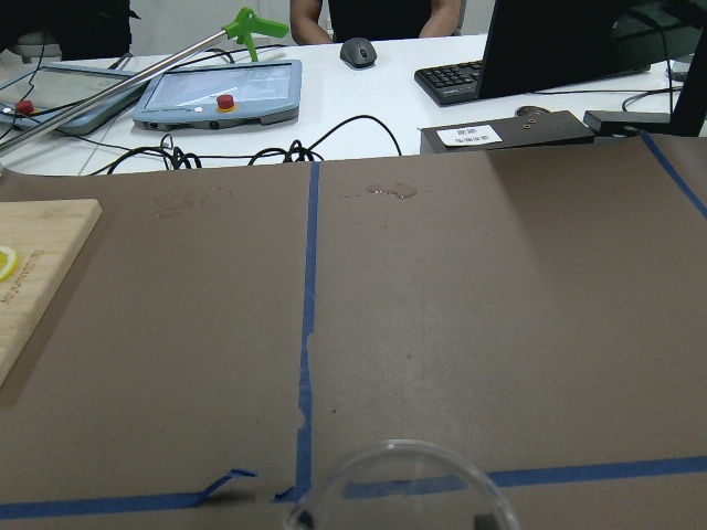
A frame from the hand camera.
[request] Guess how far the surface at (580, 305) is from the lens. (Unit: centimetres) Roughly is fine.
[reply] 43
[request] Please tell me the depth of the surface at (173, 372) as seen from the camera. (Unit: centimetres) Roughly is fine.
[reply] 40
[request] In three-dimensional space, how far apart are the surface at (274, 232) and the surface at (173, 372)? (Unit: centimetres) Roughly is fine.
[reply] 18
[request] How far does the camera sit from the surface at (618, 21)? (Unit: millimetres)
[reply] 632
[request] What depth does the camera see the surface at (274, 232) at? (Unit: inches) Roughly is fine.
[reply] 20
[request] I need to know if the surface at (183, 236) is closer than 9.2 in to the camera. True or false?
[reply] false
